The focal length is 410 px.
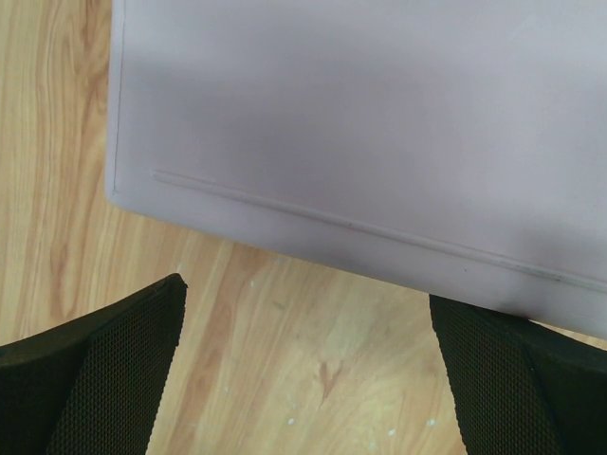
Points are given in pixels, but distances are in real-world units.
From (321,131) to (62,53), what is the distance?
16.9 centimetres

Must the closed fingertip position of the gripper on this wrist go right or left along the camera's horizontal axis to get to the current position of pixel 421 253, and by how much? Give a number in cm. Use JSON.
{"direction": "right", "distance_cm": 2.8}

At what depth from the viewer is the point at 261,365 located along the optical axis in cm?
21.9

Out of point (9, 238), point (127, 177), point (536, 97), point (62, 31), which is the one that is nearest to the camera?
point (536, 97)

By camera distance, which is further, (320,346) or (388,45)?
(320,346)

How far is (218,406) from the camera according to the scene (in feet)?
0.764

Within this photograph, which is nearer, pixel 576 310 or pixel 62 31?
pixel 576 310

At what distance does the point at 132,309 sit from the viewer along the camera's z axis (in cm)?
10.6

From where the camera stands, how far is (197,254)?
21.0cm

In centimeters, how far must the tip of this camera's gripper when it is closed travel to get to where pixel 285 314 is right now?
6.4

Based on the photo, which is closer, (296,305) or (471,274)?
(471,274)

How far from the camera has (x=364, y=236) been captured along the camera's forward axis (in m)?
0.101

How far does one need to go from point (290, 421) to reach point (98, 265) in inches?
5.38

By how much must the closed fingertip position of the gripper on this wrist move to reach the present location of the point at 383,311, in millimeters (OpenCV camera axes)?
(37, 20, 46)

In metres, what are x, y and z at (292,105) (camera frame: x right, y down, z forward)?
(-0.003, -0.029, 0.098)

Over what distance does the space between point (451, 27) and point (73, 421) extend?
112 millimetres

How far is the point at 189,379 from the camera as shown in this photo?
0.763 ft

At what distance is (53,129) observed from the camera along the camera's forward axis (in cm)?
21.0

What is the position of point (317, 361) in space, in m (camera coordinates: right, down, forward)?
(0.007, 0.069, 0.210)

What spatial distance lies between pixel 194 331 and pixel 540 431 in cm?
18.1

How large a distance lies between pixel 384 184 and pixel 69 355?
7.5cm

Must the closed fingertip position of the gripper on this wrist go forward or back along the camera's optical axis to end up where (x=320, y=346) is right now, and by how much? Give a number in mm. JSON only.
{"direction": "forward", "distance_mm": 59}

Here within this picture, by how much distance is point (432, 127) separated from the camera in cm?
9.2

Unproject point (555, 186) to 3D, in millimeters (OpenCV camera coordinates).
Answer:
(55, -9, 89)

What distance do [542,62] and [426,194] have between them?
0.119 feet

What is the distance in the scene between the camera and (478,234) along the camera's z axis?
0.311 feet

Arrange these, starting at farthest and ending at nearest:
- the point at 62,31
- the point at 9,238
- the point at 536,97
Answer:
the point at 9,238, the point at 62,31, the point at 536,97
